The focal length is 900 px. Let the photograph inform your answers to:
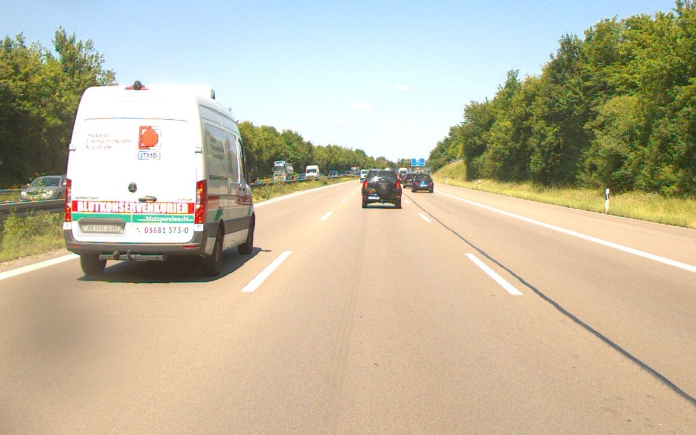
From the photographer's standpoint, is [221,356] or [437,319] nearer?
[221,356]

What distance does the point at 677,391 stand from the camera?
6.52 m

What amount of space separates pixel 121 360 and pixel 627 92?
52555mm

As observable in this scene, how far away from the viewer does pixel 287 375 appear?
22.6ft

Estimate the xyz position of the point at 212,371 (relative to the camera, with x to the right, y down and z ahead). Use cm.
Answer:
(-105, 113, 709)

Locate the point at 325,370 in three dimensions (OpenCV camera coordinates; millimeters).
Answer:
(-172, 1126, 7075)

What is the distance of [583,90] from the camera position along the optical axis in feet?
194

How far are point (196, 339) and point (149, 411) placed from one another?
2497 millimetres

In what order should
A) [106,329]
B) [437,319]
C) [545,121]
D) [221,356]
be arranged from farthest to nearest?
[545,121] → [437,319] → [106,329] → [221,356]

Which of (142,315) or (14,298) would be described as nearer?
(142,315)

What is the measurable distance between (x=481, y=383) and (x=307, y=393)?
51.0 inches

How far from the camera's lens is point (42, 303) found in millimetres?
10523

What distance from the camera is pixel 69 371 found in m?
7.08

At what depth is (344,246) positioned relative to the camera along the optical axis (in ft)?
62.0

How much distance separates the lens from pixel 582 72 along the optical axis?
61.6 m

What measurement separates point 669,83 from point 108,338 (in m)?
39.9

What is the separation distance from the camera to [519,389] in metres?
6.48

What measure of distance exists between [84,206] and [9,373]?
4153mm

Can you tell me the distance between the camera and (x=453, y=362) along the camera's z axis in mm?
7454

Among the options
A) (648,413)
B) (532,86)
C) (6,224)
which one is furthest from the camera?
(532,86)

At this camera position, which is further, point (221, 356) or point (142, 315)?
point (142, 315)

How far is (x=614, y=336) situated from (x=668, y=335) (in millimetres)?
508

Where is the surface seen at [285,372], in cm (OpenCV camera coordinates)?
(-48, 114, 704)
